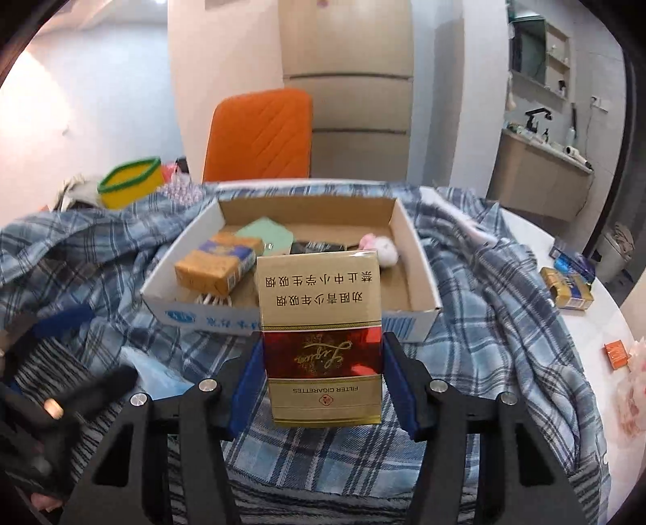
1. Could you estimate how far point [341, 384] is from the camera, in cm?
Roughly 10.3 cm.
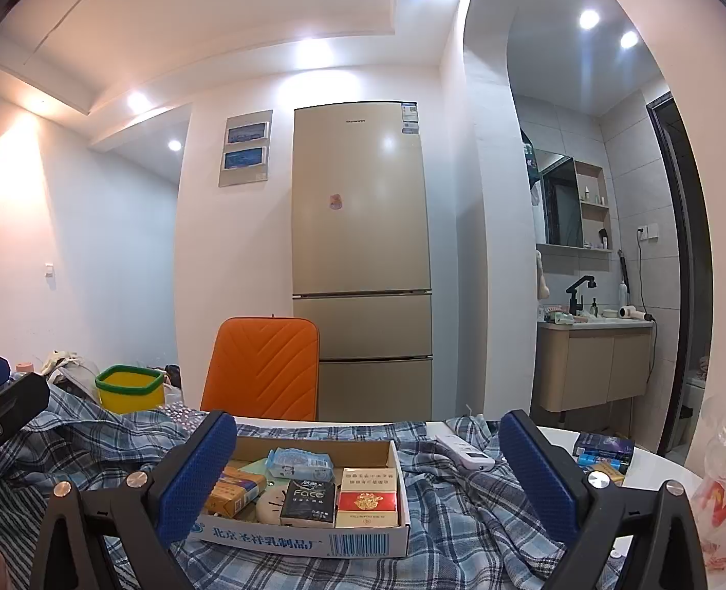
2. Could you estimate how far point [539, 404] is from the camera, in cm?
Roughly 129.0 cm.
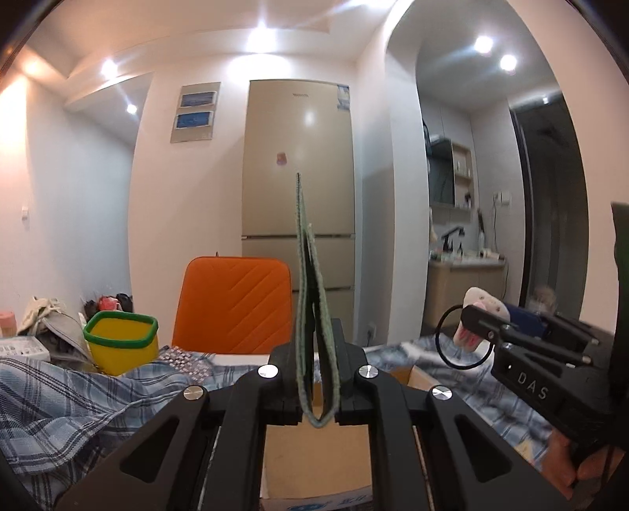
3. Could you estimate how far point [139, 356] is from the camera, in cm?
Roughly 28.3 cm.
